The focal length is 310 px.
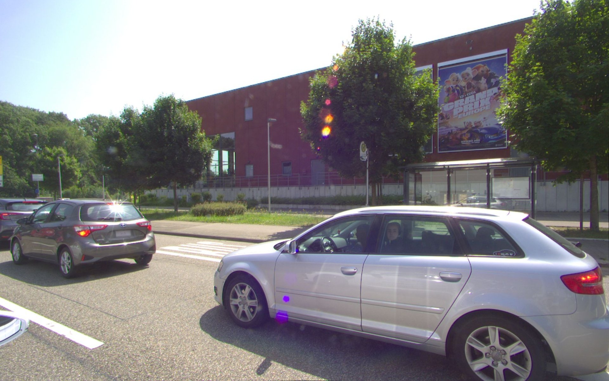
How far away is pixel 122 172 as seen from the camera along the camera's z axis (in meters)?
25.0

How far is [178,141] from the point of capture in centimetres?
2115

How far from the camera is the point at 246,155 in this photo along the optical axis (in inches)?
1308

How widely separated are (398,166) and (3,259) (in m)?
12.7

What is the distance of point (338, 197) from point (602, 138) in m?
17.2

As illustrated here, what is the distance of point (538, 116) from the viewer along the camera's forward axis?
9528 millimetres

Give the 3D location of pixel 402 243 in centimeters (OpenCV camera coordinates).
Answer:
(125, 58, 396)

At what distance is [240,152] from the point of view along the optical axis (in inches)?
1323

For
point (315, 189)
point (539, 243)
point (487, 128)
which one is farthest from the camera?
point (315, 189)

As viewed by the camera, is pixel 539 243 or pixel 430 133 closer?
pixel 539 243

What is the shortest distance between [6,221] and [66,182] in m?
39.1

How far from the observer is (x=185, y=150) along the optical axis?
21.0m

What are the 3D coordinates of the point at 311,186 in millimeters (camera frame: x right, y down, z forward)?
(581, -822, 27046)

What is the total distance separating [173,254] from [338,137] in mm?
7145

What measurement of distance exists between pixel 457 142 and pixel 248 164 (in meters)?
20.1

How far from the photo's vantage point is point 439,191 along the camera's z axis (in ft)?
71.2

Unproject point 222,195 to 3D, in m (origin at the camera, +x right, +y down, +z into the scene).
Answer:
(-7.73, -0.06, 29.10)

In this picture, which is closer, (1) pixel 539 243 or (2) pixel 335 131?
(1) pixel 539 243

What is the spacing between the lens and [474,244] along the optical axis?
9.12 feet

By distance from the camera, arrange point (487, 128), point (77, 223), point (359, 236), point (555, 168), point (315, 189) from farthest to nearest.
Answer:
point (315, 189), point (487, 128), point (555, 168), point (77, 223), point (359, 236)

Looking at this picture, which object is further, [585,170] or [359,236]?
[585,170]

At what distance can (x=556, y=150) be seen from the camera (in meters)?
9.46

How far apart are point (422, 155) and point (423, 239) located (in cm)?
1023
